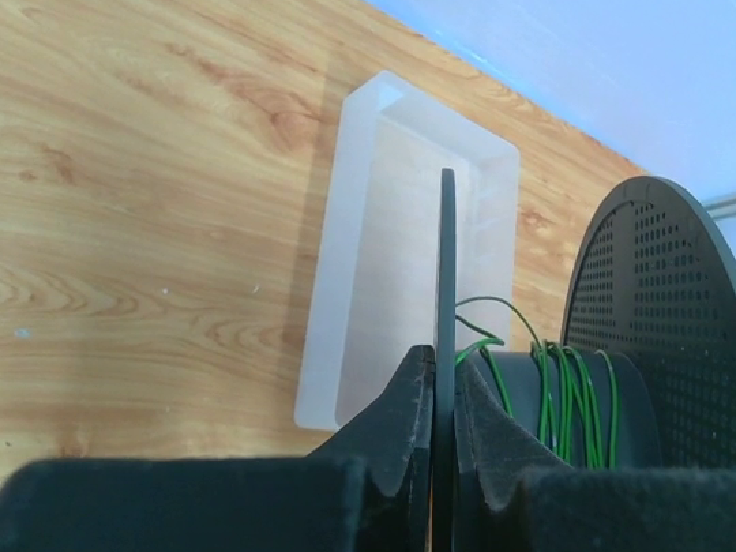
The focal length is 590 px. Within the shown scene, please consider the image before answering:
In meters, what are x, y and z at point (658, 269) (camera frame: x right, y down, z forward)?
(0.080, -0.002, 0.154)

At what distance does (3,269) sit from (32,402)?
0.08m

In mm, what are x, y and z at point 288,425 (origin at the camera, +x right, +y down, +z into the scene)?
(-58, 112, 448)

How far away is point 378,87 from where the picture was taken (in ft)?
1.60

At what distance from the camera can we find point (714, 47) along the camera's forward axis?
0.57 metres

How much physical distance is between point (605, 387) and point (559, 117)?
2.081 ft

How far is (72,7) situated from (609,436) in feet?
1.41

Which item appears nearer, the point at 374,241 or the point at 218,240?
the point at 218,240

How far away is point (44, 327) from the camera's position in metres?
0.37

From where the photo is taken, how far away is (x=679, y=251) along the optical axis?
14.4 cm

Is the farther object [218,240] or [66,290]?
[218,240]

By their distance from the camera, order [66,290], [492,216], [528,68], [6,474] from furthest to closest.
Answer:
[528,68] → [492,216] → [66,290] → [6,474]

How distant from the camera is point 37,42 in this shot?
40.0 cm

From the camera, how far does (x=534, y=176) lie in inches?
26.48

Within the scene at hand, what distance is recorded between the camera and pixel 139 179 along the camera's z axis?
16.56 inches

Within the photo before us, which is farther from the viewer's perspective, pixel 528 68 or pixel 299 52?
pixel 528 68

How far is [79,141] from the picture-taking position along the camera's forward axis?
0.40 metres

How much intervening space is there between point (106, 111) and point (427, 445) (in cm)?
39.7

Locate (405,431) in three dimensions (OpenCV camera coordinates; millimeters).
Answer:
(6, 25, 92)

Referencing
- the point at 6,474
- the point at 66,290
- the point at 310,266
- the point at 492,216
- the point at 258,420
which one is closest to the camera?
the point at 6,474

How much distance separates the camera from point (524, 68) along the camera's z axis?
649 millimetres

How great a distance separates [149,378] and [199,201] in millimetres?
128

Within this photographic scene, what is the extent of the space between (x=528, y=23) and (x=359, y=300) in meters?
0.33
